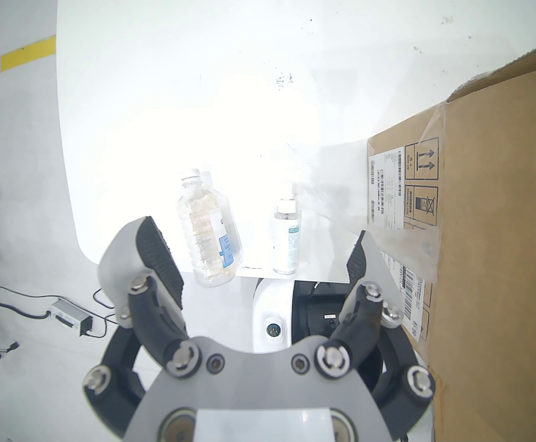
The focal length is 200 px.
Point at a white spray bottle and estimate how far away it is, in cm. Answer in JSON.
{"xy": [286, 238], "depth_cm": 29.8}
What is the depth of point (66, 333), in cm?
127.9
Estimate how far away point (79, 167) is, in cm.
35.8
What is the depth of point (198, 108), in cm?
30.9
